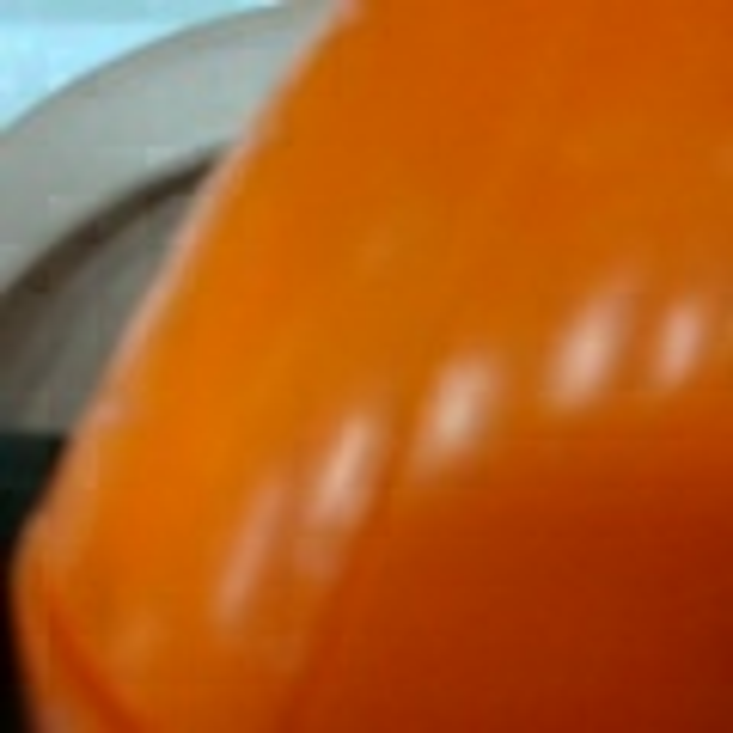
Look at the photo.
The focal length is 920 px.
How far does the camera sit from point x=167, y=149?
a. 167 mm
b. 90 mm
b
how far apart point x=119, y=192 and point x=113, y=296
14 mm.
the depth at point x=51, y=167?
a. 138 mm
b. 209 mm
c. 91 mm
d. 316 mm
c
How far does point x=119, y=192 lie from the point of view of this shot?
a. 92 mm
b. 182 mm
a
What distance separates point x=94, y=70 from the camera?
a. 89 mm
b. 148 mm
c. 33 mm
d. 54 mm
a
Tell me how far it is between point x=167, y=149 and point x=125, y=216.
10 mm.
